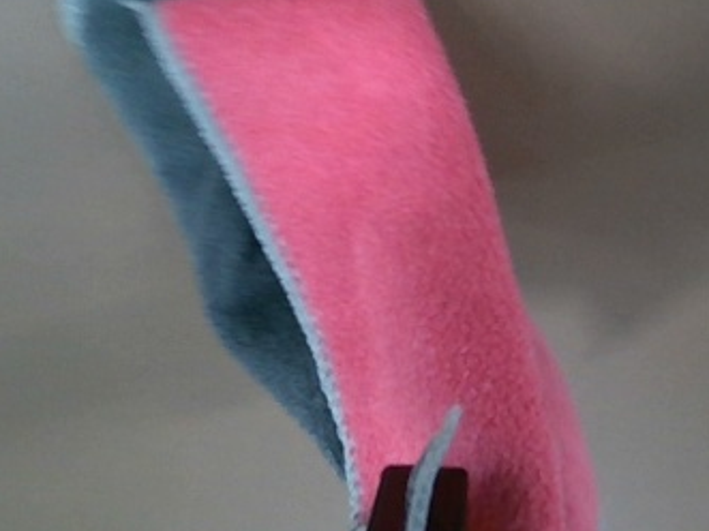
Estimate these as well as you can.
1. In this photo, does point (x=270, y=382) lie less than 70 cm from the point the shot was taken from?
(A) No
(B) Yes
B
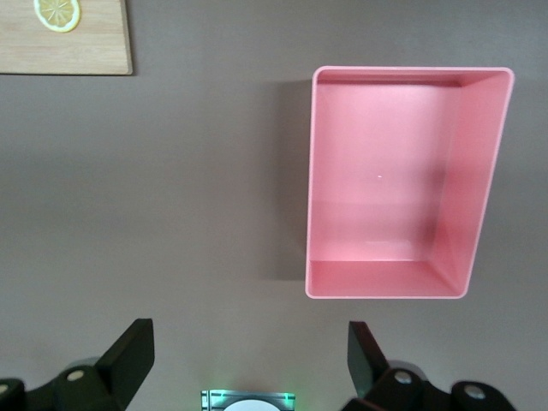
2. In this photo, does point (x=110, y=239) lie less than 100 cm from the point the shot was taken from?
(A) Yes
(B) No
A
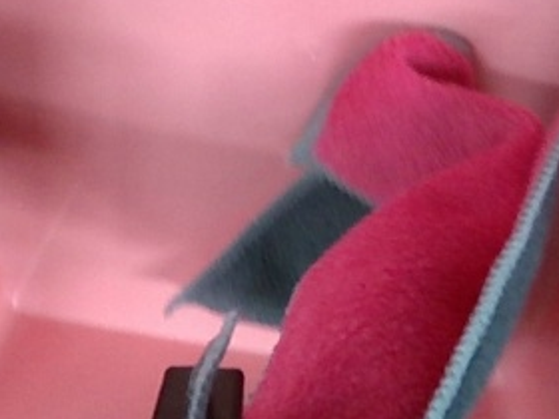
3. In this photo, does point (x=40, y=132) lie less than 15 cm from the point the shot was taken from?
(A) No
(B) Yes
A
